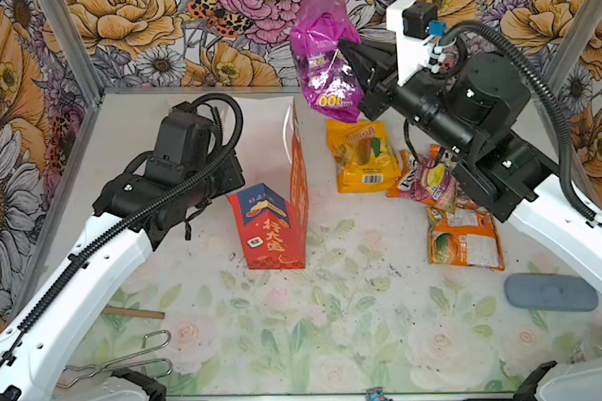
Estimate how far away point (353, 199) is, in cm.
102.5
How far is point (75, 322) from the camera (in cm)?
44.4
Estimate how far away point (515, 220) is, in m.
0.51
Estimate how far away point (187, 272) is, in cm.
92.6
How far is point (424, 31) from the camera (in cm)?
50.2
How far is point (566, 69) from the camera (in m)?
1.21
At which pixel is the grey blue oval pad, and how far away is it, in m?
(516, 287), 0.896 m
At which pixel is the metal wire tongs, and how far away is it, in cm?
(109, 365), 81.4 cm
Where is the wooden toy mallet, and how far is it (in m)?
(110, 310), 0.871 m
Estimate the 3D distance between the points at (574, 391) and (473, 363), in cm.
25.3
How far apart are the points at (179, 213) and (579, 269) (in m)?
0.43
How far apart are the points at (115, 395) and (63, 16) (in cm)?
81.4
